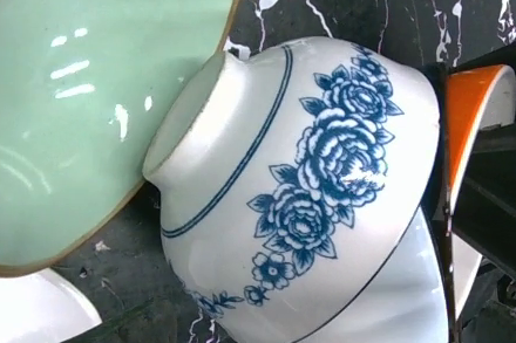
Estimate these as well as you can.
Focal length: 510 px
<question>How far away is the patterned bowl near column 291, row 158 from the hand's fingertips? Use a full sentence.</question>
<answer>The patterned bowl near column 291, row 158 lies roughly 4.4 centimeters from the fingertips.</answer>
